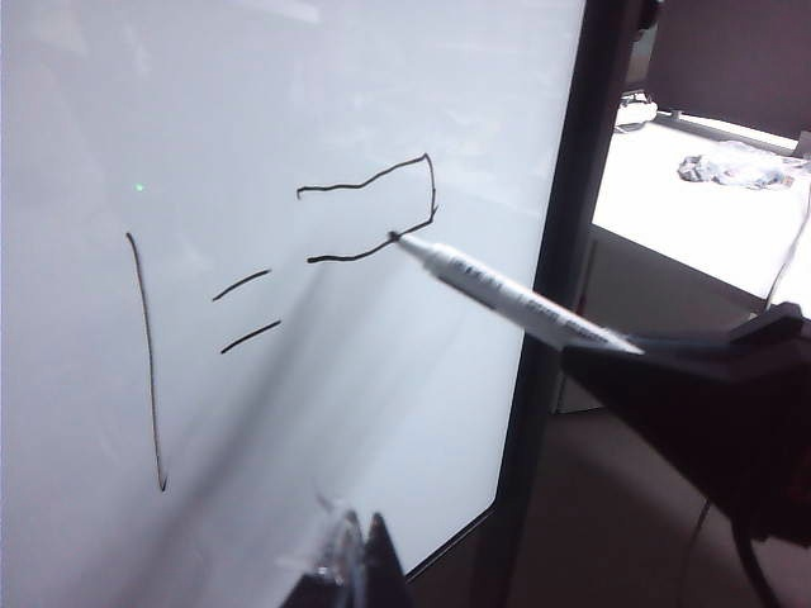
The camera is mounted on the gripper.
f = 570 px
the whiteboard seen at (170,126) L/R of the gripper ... Left.
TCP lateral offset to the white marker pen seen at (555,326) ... 6 centimetres to the right.
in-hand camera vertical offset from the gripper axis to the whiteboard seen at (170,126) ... 4 centimetres up.
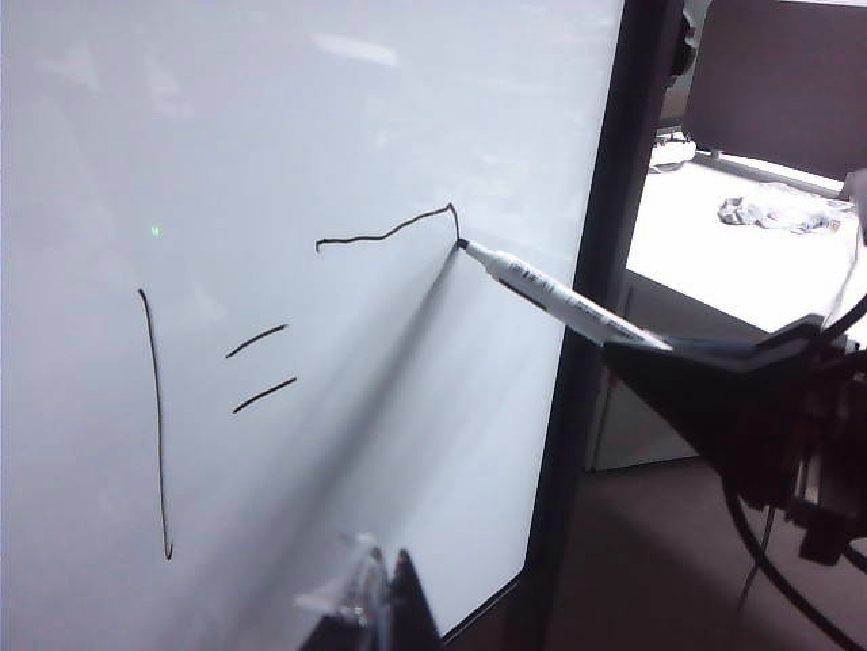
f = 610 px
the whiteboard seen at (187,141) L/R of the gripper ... Left.
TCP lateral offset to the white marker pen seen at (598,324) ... 8 centimetres to the right.
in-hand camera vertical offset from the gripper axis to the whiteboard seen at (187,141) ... 3 centimetres up.
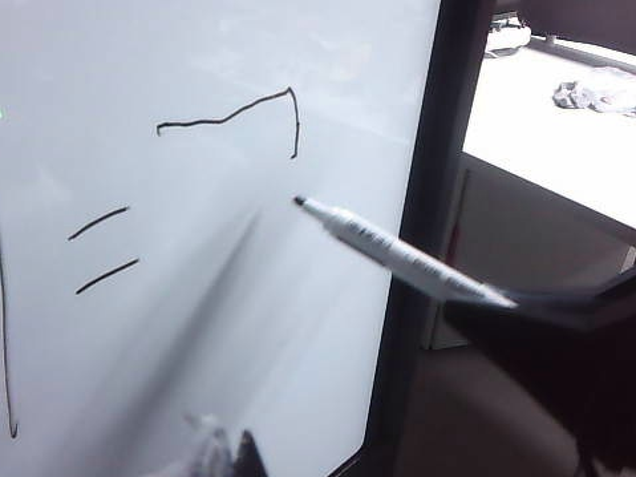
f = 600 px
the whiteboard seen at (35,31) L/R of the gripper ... Left.
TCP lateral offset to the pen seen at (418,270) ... 7 centimetres to the right.
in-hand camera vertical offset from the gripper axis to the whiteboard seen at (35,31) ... 3 centimetres up.
